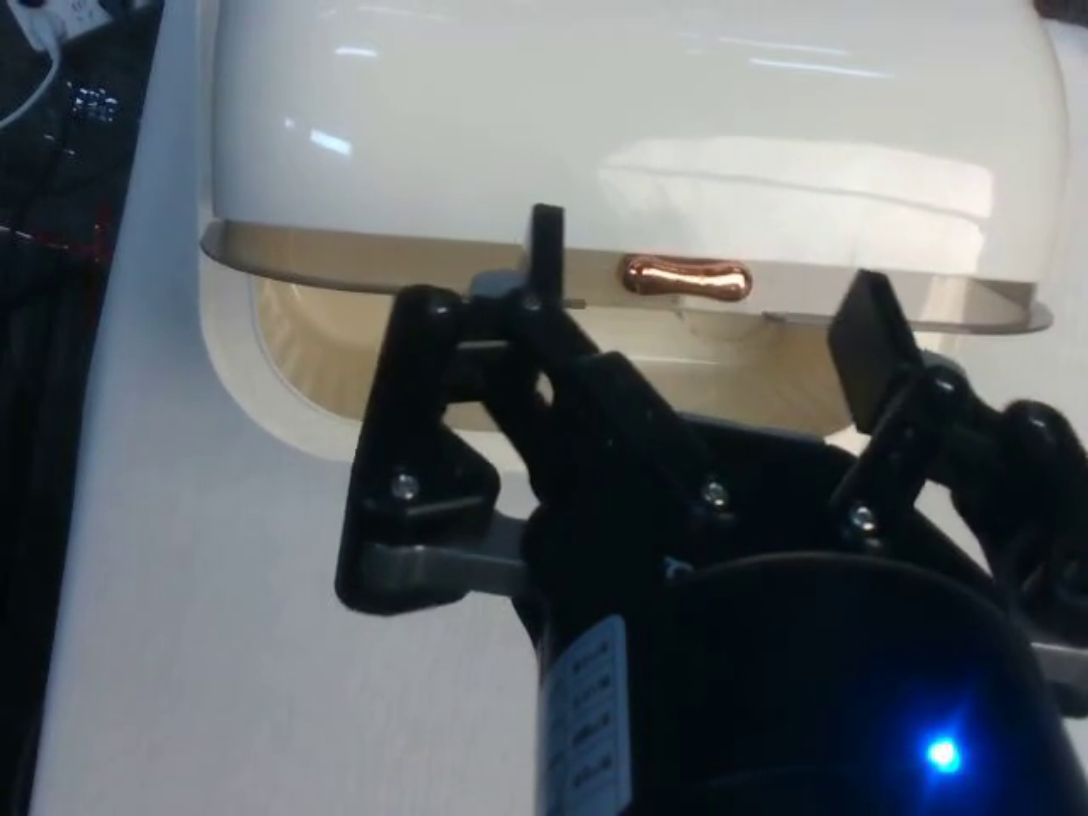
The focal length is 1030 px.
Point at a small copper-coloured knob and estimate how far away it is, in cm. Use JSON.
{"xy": [684, 279], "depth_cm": 34.0}
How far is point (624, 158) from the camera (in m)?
0.331
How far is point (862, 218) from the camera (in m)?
0.344
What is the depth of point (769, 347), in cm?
60.5
